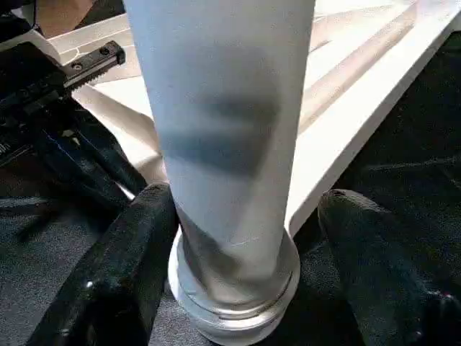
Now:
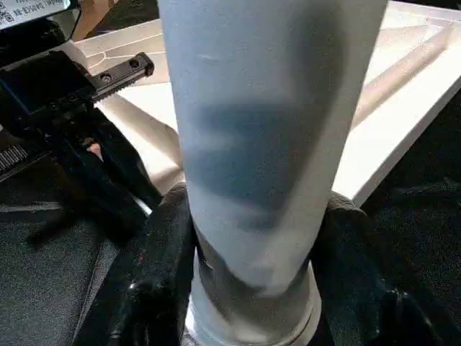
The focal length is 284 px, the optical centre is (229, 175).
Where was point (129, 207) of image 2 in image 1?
[115, 193]
